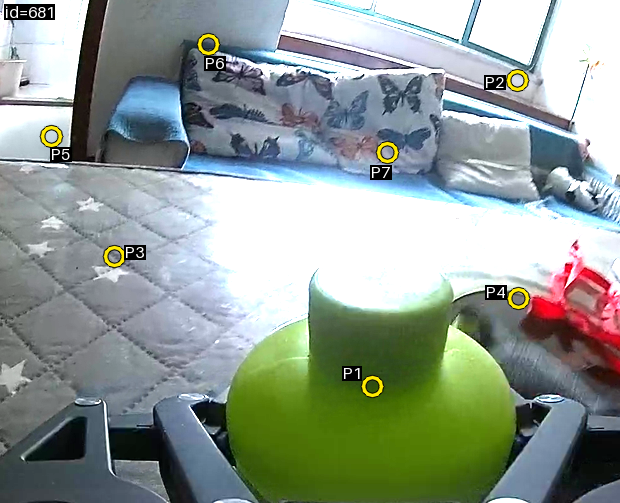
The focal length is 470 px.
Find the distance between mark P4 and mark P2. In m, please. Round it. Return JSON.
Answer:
{"result_m": 3.2}
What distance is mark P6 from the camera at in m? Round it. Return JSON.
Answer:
{"result_m": 1.9}
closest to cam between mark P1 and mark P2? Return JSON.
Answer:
{"result": "mark P1"}
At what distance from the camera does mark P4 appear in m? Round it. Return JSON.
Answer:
{"result_m": 0.5}
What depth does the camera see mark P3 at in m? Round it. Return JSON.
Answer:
{"result_m": 0.4}
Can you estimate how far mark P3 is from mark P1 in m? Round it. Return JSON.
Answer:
{"result_m": 0.3}
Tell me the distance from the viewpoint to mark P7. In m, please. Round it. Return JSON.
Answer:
{"result_m": 2.0}
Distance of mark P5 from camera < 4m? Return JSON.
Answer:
{"result": true}
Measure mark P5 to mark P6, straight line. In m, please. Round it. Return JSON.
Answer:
{"result_m": 1.3}
